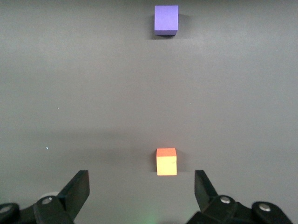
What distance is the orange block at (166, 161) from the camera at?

542 millimetres.

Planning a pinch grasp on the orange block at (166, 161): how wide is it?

Looks like 61 millimetres.

